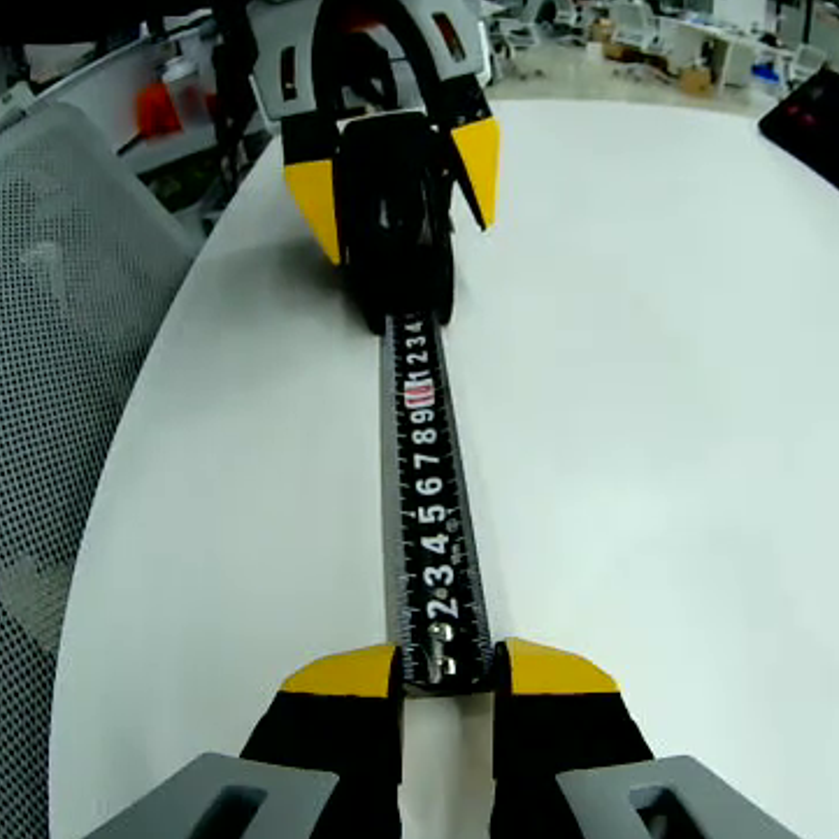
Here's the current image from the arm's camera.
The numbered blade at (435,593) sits 13 cm from the camera.
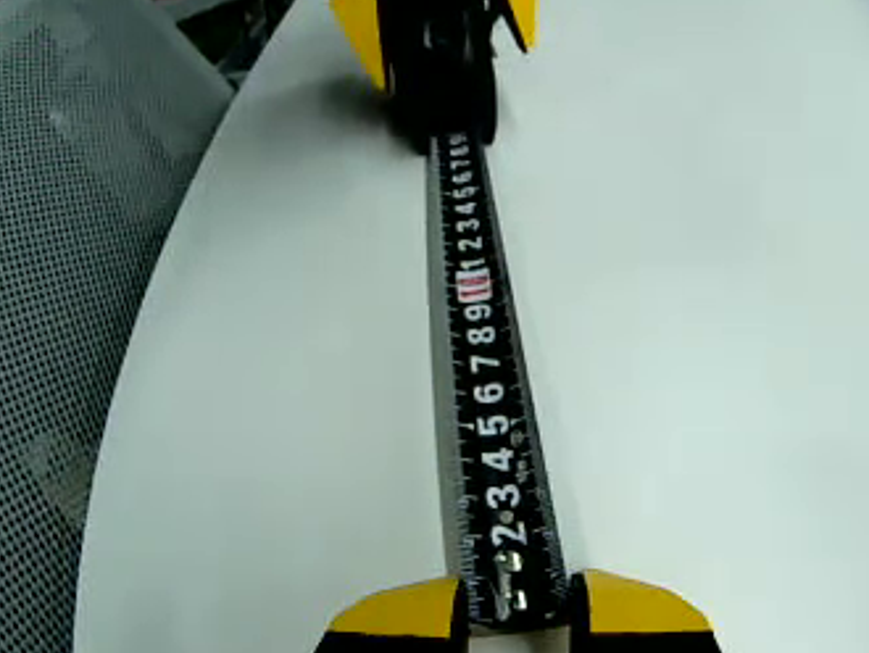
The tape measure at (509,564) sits 12 cm from the camera.
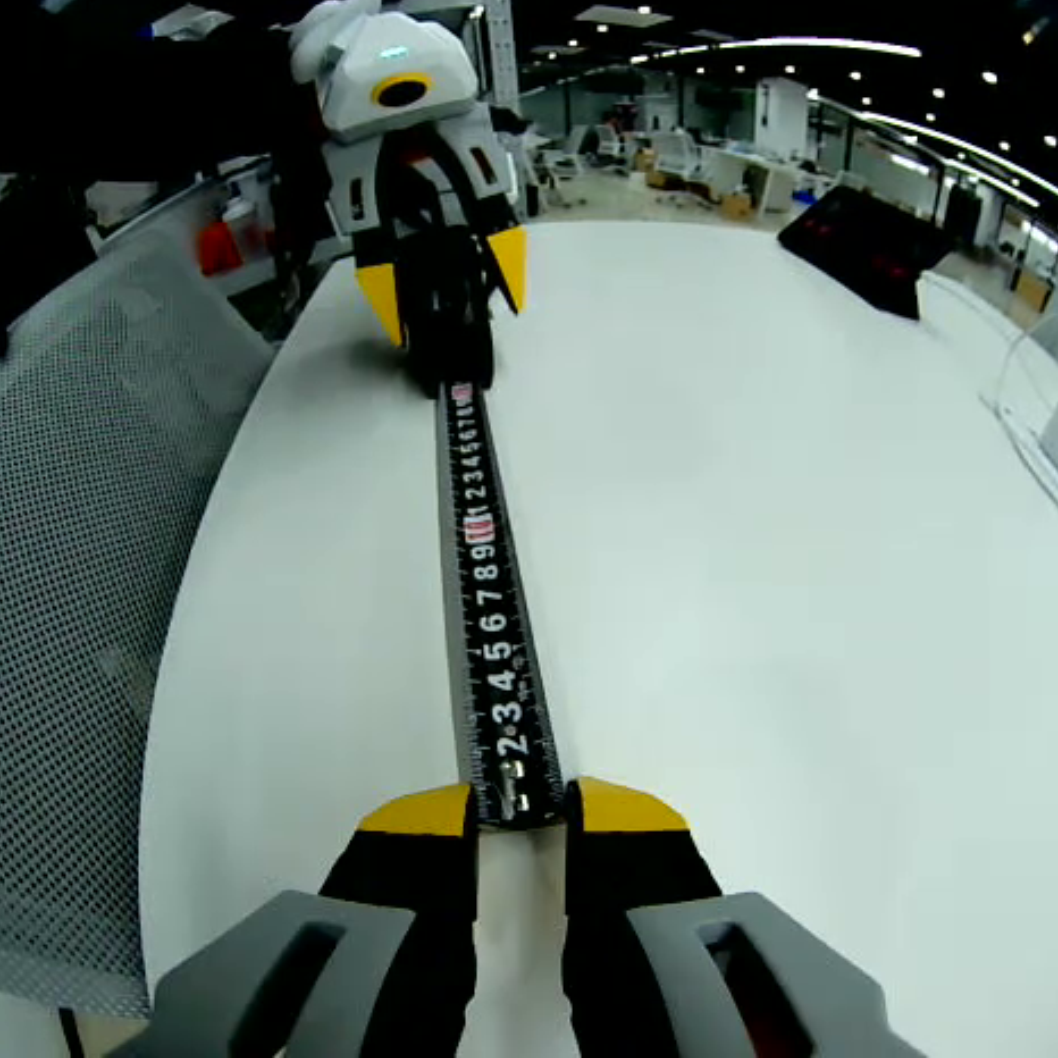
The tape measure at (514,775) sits 12 cm from the camera.
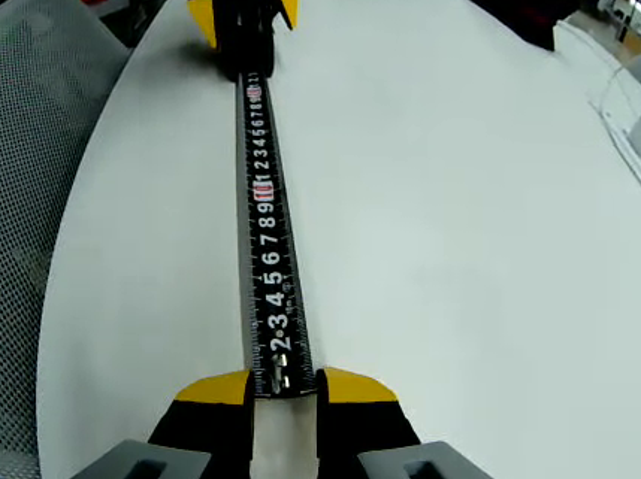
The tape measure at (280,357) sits 12 cm from the camera.
